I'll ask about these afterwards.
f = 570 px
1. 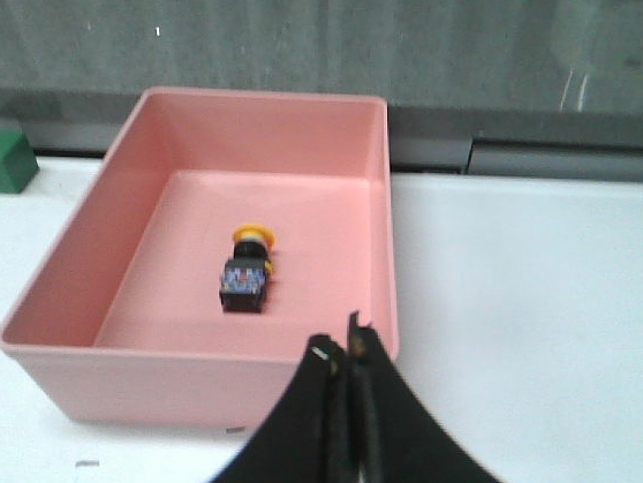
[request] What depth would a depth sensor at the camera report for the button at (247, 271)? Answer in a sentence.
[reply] It's about 47.6 cm away.
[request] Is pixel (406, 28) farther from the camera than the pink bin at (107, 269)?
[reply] Yes
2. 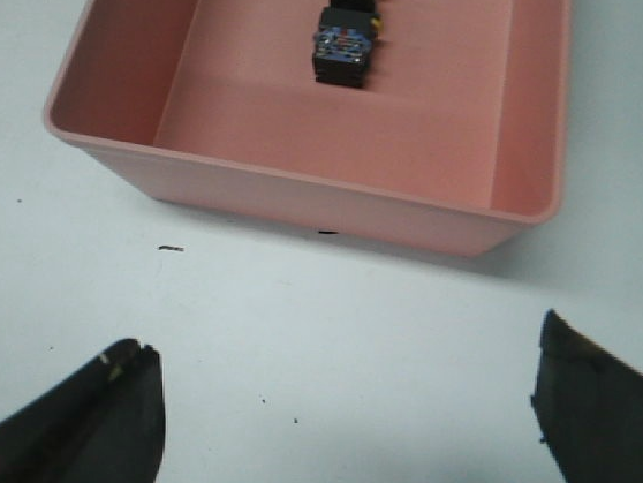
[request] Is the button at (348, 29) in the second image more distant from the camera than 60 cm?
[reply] No
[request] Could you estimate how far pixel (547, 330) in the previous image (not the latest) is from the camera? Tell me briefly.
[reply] 47.9 cm.
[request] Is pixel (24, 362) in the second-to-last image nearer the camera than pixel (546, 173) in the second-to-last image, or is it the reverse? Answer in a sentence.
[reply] Pixel (24, 362) in the second-to-last image is closer.
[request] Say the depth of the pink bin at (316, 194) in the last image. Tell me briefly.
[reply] 27.1 cm or so.
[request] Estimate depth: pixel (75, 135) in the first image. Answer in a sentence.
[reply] I'd say 62.0 cm.
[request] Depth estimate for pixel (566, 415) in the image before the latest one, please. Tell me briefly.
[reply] About 42.3 cm from the camera.
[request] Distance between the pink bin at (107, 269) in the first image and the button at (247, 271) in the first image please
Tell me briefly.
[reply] Straight line: 11.4 cm.
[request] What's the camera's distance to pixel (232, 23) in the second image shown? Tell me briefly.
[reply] 39.3 cm, roughly.
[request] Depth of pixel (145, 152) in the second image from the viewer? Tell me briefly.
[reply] Maybe 25.9 cm.
